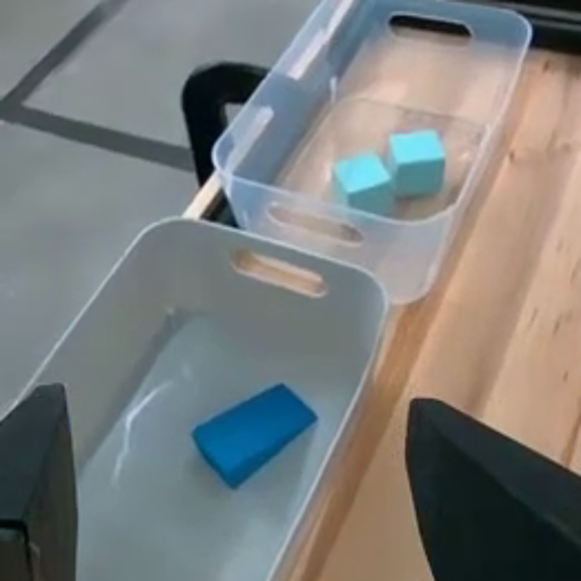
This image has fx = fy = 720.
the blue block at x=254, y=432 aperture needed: 33 millimetres
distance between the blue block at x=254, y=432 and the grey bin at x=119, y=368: 83 millimetres
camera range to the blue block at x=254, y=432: 373 millimetres
